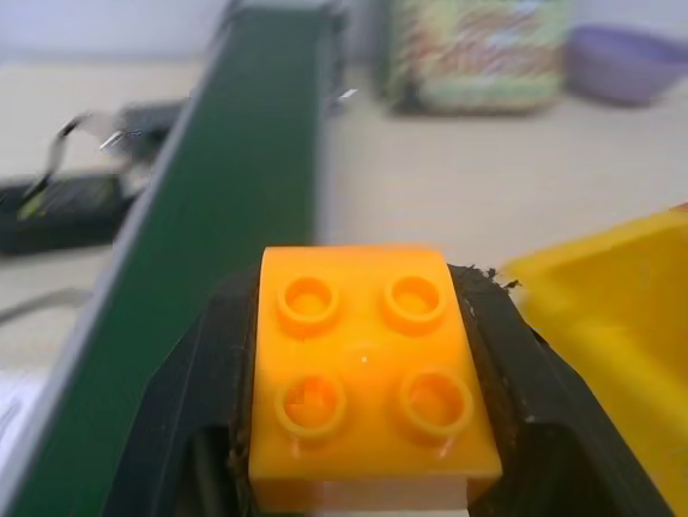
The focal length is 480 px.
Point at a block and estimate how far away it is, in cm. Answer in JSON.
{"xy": [368, 373], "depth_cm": 6.8}
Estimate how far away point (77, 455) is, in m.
0.147
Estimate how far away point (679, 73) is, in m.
0.494
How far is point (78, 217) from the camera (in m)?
0.307
